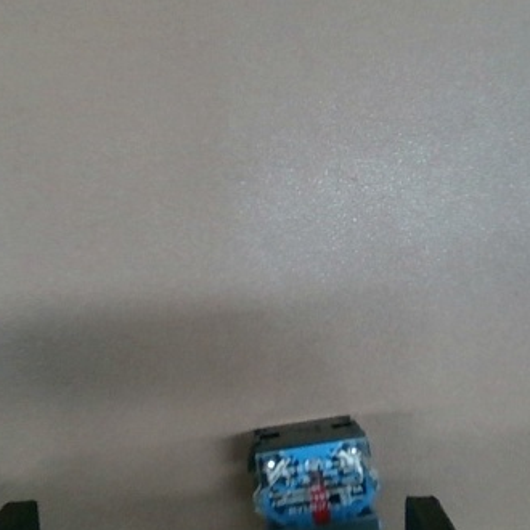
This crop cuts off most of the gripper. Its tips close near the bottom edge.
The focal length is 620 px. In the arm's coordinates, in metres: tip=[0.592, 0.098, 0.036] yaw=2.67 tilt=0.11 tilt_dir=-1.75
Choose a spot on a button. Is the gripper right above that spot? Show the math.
Button: pixel (317, 514)
Spot straight below the gripper: (234, 464)
Offset right in the picture ≈ 0.025 m
Offset up in the picture ≈ -0.007 m
Picture right, in the arm's axes = (cos(yaw), sin(yaw)) = (cos(2.67), sin(2.67)) = (-0.891, 0.454)
Picture up, in the arm's axes = (-sin(yaw), cos(yaw)) = (-0.454, -0.891)
Move = offset right × picture right + offset up × picture up = 0.025 × (-0.891, 0.454) + (-0.007) × (-0.454, -0.891) = (-0.019, 0.018) m
Target = tip + move = (0.592, 0.098) + (-0.019, 0.018) = (0.573, 0.116) m
Distance to move = √((-0.019)² + 0.018²) = 0.026 m
Lined up (within 0.02 m)? 0.026 ≥ 0.02, so no
